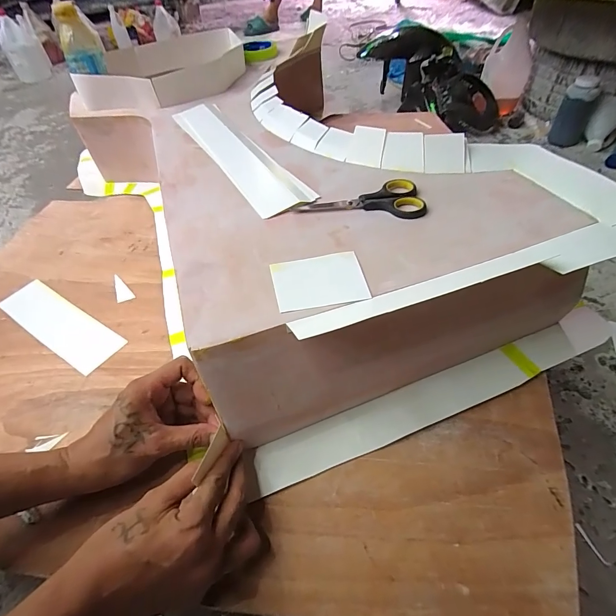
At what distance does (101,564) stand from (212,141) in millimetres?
513

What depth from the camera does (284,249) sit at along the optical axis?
33.9 cm

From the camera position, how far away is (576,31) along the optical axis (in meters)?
1.115

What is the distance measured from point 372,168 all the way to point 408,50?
3.938ft

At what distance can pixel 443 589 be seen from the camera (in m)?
0.273

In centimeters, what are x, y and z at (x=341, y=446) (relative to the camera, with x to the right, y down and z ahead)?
(3.3, 13.6, 34.6)

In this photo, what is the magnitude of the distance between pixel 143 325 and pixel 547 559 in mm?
482

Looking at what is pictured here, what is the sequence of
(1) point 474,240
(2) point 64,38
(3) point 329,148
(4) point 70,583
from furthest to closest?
(2) point 64,38
(3) point 329,148
(1) point 474,240
(4) point 70,583

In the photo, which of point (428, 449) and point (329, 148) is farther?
point (329, 148)

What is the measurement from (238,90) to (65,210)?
1.314ft

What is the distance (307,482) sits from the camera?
32.9cm

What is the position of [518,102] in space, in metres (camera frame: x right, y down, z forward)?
(0.809, -0.791, 1.358)

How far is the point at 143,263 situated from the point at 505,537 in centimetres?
55.9

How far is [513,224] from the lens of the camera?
34.3cm

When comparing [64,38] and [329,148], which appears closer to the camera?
[329,148]

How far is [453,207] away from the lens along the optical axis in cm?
37.1

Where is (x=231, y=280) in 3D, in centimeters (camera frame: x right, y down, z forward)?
(-6.9, -2.4, 31.5)

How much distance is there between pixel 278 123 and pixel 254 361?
1.304 ft

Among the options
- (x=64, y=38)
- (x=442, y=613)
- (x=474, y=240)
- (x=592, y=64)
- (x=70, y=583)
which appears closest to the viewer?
(x=70, y=583)

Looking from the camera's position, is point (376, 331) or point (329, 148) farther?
point (329, 148)

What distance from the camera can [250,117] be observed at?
1.910ft

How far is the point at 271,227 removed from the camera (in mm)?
363

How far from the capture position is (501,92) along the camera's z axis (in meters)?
1.372
